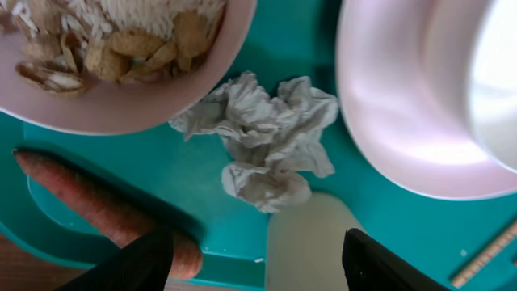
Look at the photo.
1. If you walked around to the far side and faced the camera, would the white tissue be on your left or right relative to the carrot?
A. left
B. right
A
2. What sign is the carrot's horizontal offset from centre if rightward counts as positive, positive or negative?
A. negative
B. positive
A
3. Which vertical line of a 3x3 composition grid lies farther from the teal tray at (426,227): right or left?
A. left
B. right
A
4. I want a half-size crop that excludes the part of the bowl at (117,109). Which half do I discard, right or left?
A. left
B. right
A
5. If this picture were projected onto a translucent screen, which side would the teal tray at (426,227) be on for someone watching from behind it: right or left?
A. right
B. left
B
